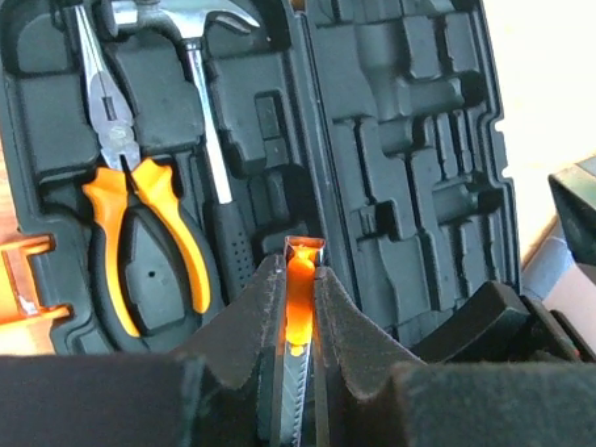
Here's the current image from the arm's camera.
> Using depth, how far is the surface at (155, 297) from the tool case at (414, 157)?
Around 17.6 cm
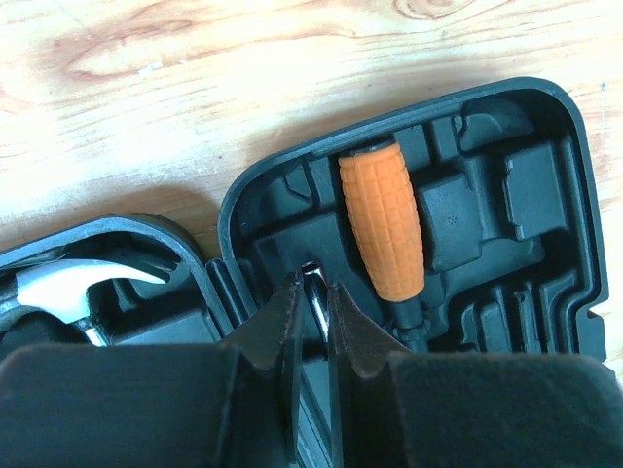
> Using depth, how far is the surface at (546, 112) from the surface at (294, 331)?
Around 13.3 cm
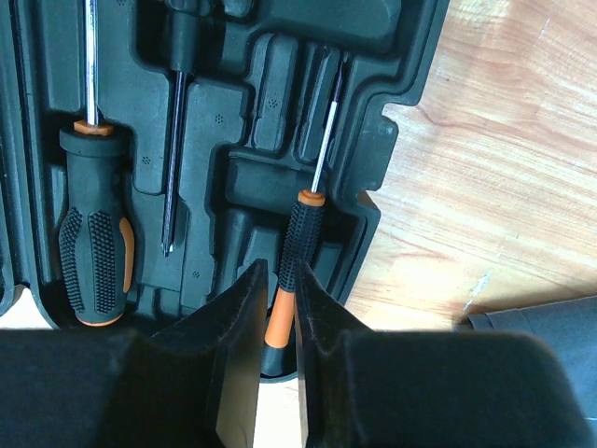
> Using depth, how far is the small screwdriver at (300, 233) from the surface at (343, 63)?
Around 6.8 cm
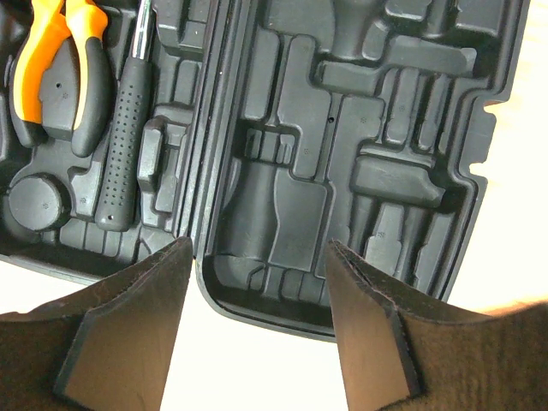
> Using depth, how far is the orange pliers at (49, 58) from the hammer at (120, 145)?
Around 7.0 cm
